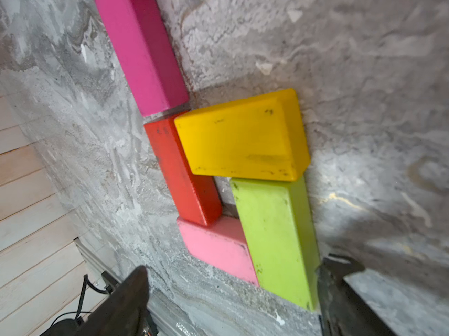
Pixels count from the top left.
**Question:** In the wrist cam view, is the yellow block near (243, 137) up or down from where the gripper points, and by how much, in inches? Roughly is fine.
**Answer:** Moving 2 inches up aligns it.

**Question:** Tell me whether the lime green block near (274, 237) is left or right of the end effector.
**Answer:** For the lime green block near (274, 237), it's right.

